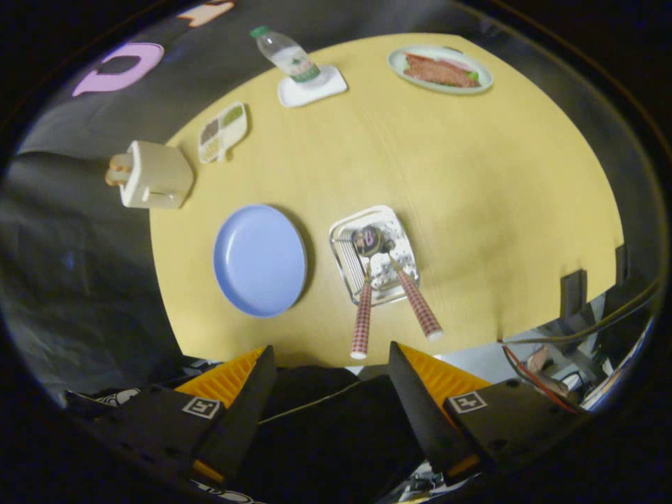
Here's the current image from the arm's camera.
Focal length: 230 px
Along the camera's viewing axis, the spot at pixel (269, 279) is 383 mm out.
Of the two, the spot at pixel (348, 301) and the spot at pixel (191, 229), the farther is the spot at pixel (191, 229).
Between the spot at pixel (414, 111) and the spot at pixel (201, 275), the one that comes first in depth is the spot at pixel (414, 111).
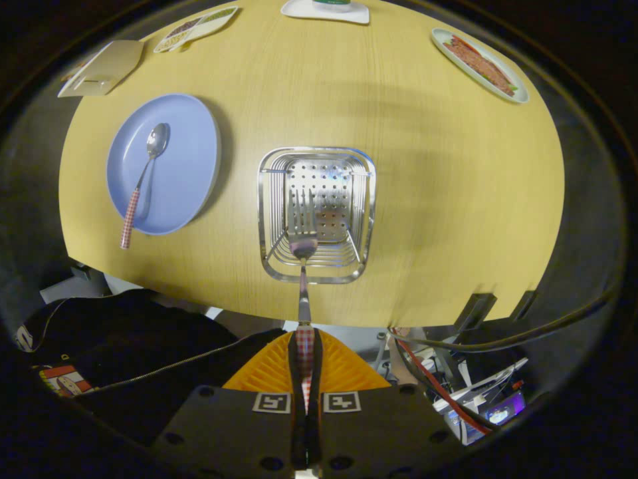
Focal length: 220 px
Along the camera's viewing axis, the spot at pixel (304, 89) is 189 mm out.
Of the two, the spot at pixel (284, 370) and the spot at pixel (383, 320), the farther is the spot at pixel (383, 320).
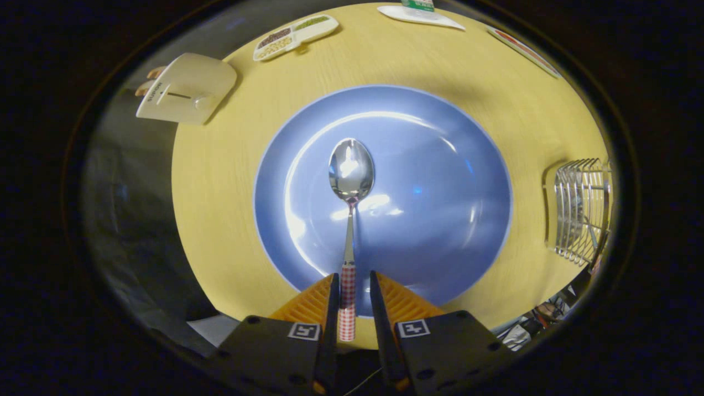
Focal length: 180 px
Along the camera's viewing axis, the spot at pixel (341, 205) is 152 mm out.
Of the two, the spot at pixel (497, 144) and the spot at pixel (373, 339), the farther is the spot at pixel (373, 339).
